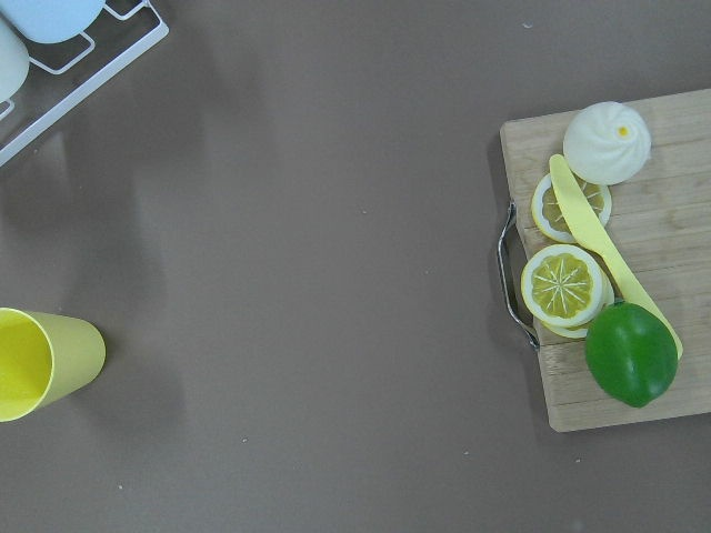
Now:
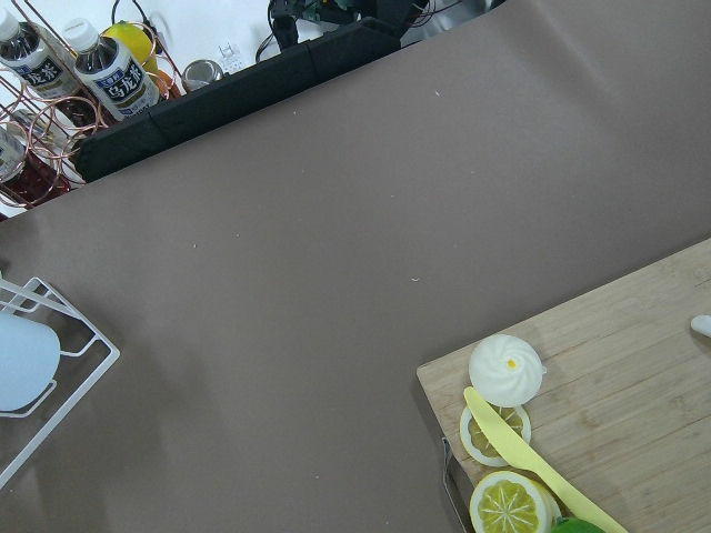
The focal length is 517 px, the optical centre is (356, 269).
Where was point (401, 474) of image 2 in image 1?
[454, 229]
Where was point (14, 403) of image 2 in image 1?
[51, 33]
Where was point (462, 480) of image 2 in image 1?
[517, 250]
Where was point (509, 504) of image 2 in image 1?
[565, 278]
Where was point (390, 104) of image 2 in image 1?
out of view
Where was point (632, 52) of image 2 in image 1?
out of view
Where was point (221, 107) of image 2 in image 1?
out of view
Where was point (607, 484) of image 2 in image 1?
[669, 287]
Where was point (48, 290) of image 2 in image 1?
out of view
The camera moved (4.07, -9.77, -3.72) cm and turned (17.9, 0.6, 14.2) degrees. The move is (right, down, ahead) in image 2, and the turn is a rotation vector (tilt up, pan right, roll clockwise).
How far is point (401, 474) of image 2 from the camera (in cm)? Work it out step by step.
Same point in image 1: (454, 229)
Lens distortion: small
Corrected for the turn = (454, 229) rotated by (-17.9, -0.6, -14.2) degrees = (457, 368)
Parallax in y = 368 - 474 = -106 px
Pixels from centre = 368 - 269 = 99 px
Depth = (focal length * move down - pixels from centre * move ahead) / parallax = (517 * (-9.77) - 99 * (-3.72)) / (-106) = (-5051.09 - (-368.28)) / (-106) = -4682.81 / (-106) = 44.2 cm
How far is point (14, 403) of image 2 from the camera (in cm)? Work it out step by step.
Same point in image 1: (51, 33)
Lens distortion: small
Corrected for the turn = (51, 33) rotated by (-17.9, -0.6, -14.2) degrees = (37, 282)
Parallax in y = 282 - 403 = -121 px
Pixels from centre = 282 - 269 = 13 px
Depth = (focal length * move down - pixels from centre * move ahead) / parallax = (517 * (-9.77) - 13 * (-3.72)) / (-121) = (-5051.09 - (-48.36)) / (-121) = -5002.73 / (-121) = 41.3 cm
